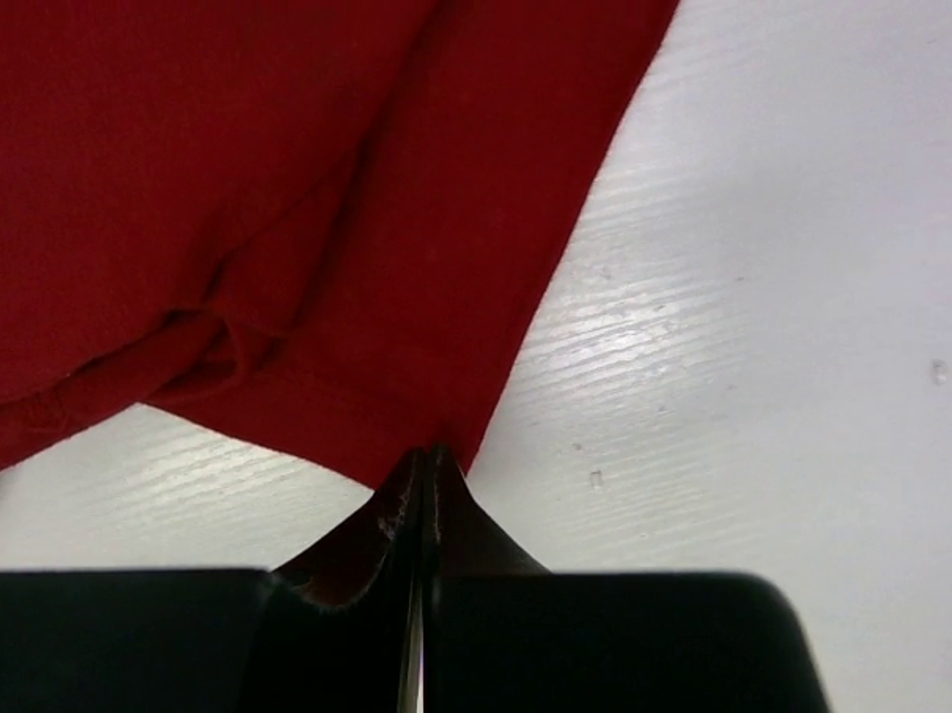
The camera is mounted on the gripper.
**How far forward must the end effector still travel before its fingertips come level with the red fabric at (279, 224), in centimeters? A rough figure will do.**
About 2 centimeters along the axis.

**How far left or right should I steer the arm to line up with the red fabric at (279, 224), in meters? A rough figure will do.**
From here, 0.03 meters to the left.

